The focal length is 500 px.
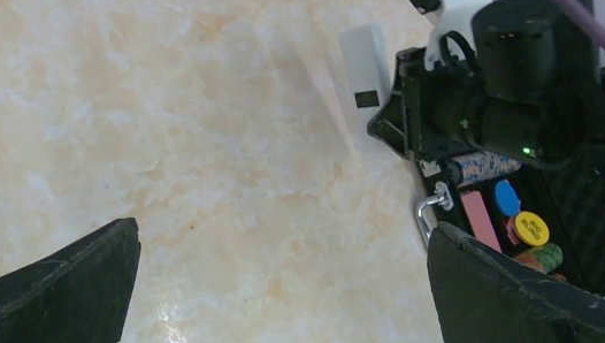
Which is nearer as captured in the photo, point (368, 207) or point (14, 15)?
point (14, 15)

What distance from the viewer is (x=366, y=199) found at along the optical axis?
1.882ft

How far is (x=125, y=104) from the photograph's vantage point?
430mm

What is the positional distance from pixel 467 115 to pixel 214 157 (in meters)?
0.227

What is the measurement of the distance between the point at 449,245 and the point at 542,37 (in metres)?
0.227

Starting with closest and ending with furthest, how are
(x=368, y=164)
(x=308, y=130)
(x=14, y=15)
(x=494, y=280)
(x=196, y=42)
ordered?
(x=494, y=280), (x=14, y=15), (x=196, y=42), (x=308, y=130), (x=368, y=164)

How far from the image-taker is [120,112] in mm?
424

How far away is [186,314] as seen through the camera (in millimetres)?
405

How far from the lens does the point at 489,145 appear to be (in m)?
0.383

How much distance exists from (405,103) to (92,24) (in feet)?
0.937

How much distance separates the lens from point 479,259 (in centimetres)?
11.5

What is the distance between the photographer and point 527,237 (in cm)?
69.3

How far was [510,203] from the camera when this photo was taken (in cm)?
70.5

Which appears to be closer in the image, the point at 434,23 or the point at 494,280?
the point at 494,280

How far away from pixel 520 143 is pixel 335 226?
0.225 meters

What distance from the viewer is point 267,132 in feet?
1.692

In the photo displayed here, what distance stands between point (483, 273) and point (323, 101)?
0.484m

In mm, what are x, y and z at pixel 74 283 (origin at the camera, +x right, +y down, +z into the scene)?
(-48, 24, 102)

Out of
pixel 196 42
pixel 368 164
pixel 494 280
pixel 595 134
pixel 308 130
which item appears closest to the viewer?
pixel 494 280

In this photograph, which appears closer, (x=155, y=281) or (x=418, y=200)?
(x=155, y=281)

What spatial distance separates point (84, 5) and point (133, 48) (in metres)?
0.056

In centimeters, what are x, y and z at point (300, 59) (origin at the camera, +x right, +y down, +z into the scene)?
(-0.3, -13.1, 58.2)

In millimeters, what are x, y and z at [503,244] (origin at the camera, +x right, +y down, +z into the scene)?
(266, 97, 673)
